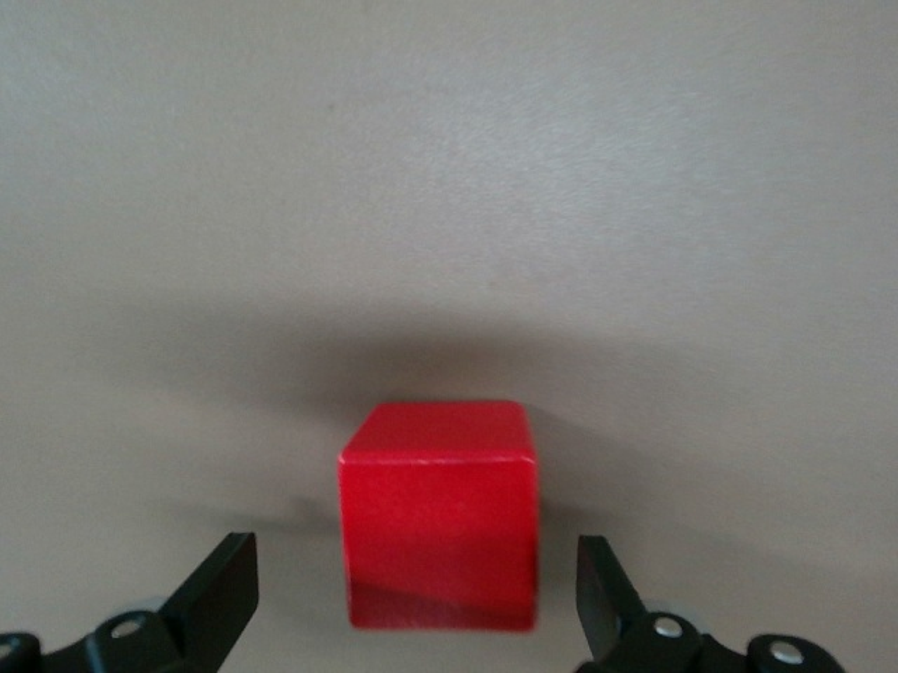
Tell me whether the red block at (438, 476) is above or below the gripper axis in the wrist view, and how far. -> 33 millimetres up
lateral delta fingertips to the red block at (438, 476) -> 7 millimetres to the right
